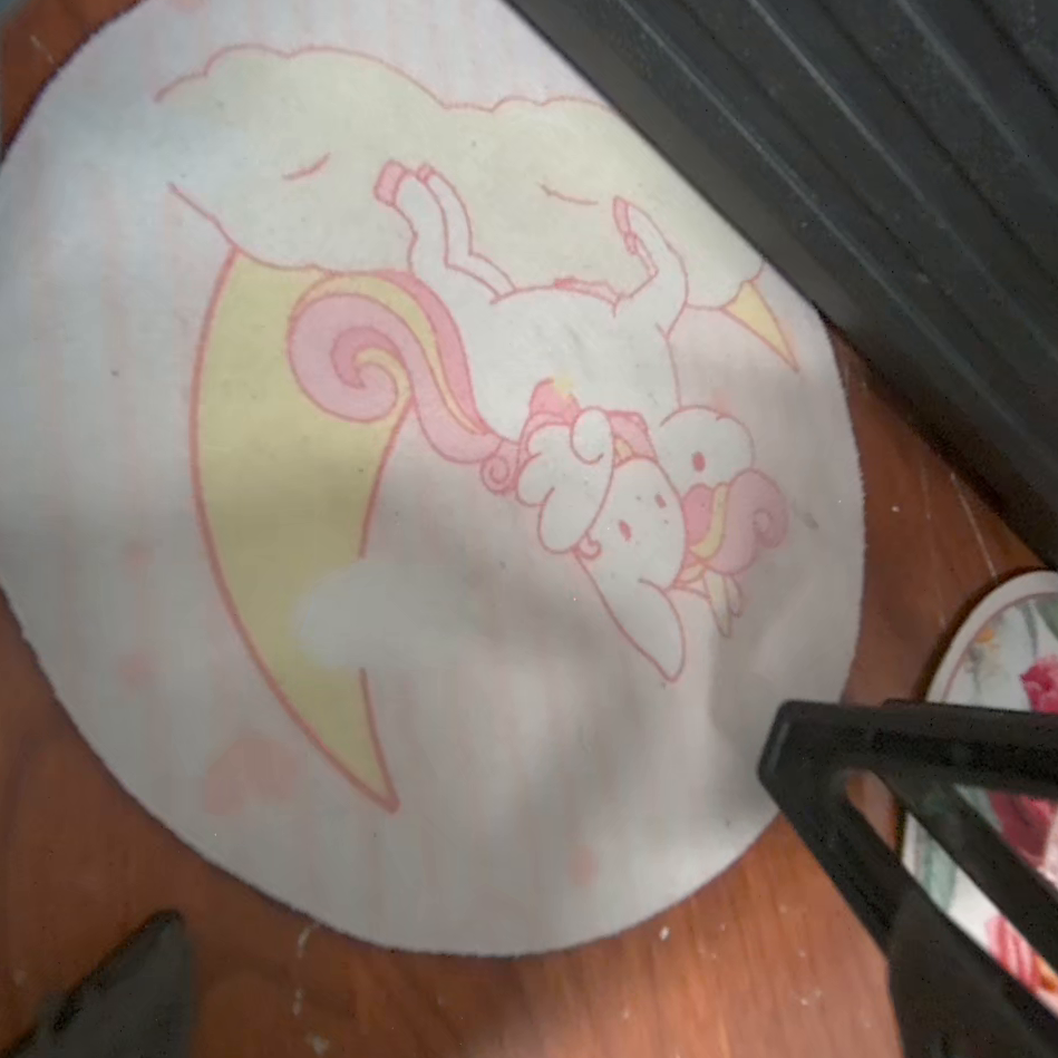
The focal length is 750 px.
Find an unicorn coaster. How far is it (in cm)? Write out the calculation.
Position in the image: (421, 464)
Opposite edges: (29, 112), (758, 834)
Apparent size = √((758 − 29)² + (834 − 112)²) = 1026 px
Actual size ≈ 17.1 cm
Distance = focal length × actual size / apparent size = 750 × 17.1 / 1026 = 12.5 cm
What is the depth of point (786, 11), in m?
0.131
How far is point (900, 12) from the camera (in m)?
0.123
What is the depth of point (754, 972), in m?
0.144
